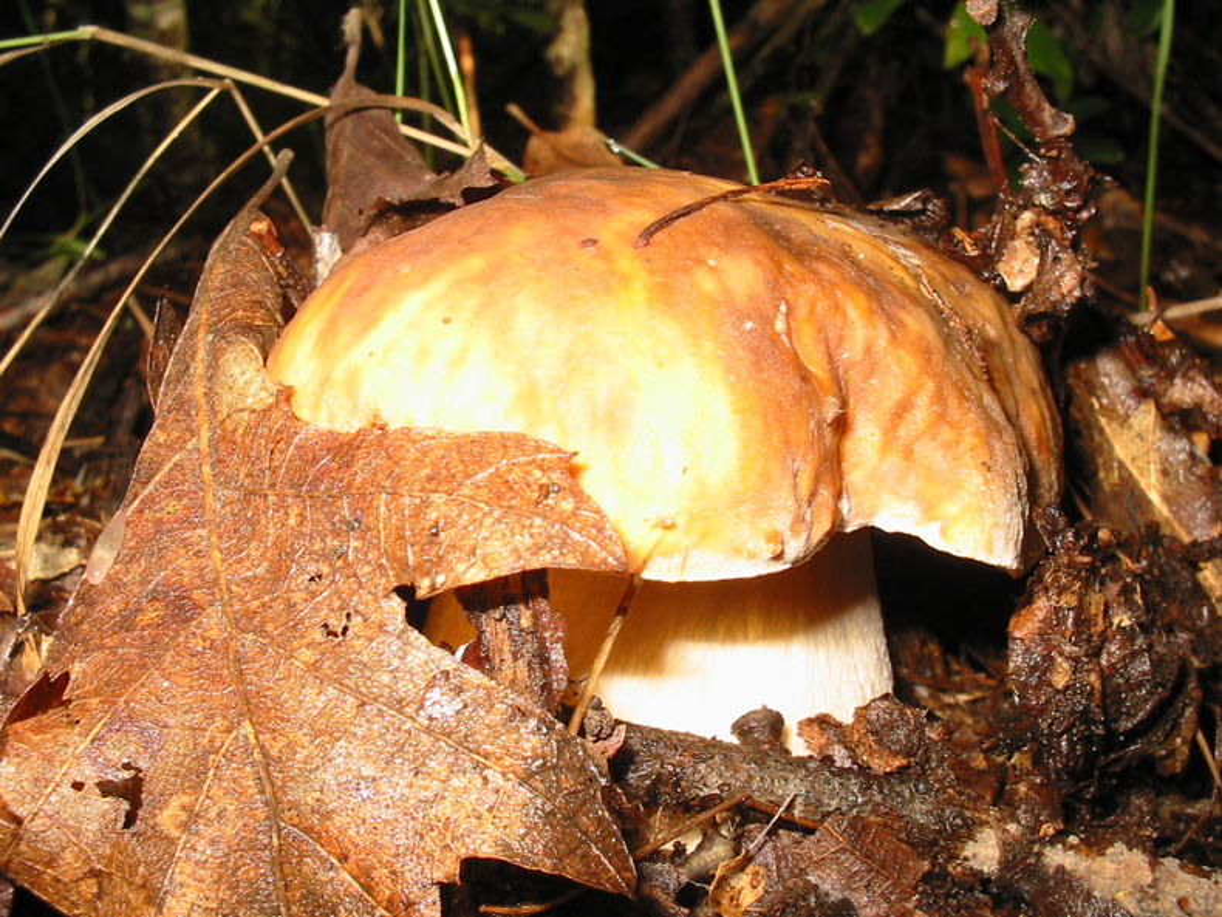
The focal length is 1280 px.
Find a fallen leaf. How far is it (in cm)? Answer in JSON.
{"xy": [379, 167], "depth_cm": 23.4}
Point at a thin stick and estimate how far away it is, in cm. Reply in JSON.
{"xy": [729, 197], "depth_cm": 19.7}
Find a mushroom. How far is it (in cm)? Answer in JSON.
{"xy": [707, 416], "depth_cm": 16.9}
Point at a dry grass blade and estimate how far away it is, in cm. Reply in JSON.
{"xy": [107, 330], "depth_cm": 21.3}
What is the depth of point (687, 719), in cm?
20.3
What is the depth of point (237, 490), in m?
0.178
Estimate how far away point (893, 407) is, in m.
0.185
